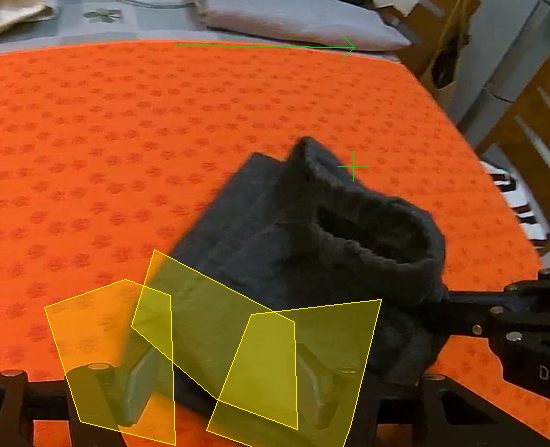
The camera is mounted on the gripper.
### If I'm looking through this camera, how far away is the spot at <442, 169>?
42.3 centimeters

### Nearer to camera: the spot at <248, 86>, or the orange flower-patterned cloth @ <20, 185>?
The orange flower-patterned cloth @ <20, 185>

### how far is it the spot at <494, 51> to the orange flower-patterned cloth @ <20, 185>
130.0 centimeters

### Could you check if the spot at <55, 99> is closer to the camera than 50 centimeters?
Yes

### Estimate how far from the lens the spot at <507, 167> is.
98.0 centimeters

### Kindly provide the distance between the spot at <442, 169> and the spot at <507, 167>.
74.0 centimeters

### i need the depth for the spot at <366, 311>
20.1 centimeters

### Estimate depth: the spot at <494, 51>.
102.9 centimeters

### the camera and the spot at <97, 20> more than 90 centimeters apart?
No

